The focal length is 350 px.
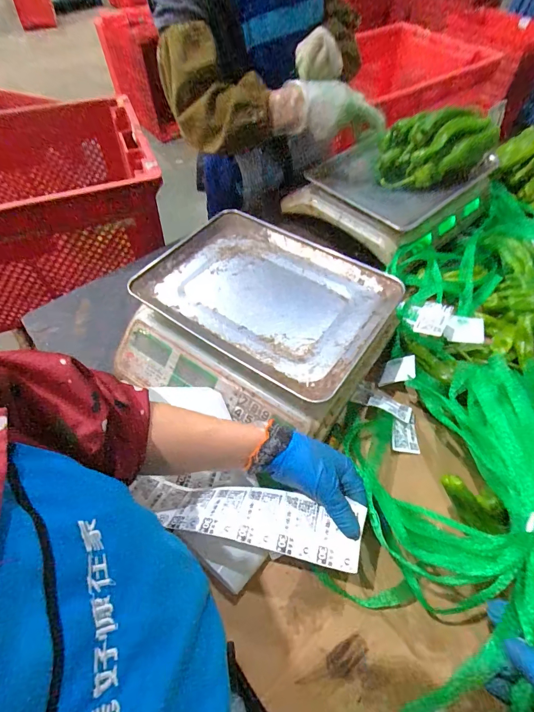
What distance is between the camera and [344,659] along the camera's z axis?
362mm

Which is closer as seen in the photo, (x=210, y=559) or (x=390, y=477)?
(x=210, y=559)

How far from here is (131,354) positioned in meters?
0.522

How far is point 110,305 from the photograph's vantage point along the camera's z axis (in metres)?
0.655

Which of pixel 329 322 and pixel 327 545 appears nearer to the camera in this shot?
pixel 327 545

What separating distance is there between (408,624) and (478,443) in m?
0.211

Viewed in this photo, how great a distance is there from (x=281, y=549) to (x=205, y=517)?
0.088 m

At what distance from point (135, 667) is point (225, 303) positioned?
0.388 metres

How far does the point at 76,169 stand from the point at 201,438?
1.035 meters

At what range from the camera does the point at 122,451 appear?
32.3 centimetres

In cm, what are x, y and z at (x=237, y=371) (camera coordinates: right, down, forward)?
(-3.8, 2.0, 45.6)

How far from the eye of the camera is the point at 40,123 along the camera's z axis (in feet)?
3.091

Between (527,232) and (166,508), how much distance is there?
75.2 centimetres

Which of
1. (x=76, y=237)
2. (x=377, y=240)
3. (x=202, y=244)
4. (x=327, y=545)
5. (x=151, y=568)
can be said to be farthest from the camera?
(x=76, y=237)

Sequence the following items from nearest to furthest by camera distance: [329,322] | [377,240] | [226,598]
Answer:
[226,598], [329,322], [377,240]

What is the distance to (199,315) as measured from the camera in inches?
19.06

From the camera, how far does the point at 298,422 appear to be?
1.402 feet

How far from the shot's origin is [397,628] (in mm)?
380

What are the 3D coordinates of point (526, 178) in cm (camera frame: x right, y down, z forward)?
(55.8, -38.3, 76.4)

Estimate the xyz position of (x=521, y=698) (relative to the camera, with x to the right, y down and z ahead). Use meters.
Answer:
(0.187, 0.251, 0.260)

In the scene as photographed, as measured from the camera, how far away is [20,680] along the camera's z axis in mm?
137

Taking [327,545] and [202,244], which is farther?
[202,244]

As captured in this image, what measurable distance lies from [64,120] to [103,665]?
3.830 feet
